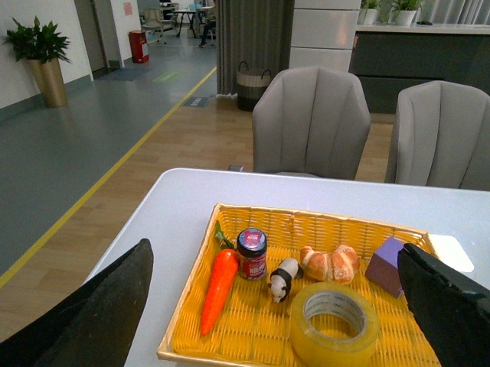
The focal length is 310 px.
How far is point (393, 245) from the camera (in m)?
0.489
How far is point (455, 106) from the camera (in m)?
0.943
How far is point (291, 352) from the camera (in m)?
0.404
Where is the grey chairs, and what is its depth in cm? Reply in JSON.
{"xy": [310, 123], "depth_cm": 104.5}
